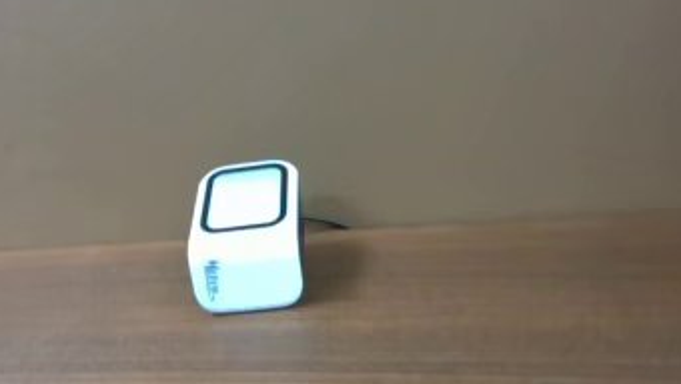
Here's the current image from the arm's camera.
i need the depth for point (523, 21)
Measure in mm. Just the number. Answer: 551
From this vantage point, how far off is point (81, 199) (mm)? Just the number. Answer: 676
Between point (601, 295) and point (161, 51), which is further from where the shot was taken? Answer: point (161, 51)
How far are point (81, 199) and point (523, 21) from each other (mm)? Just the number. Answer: 465
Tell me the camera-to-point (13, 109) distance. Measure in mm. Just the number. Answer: 647
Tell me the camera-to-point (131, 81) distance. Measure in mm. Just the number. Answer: 617
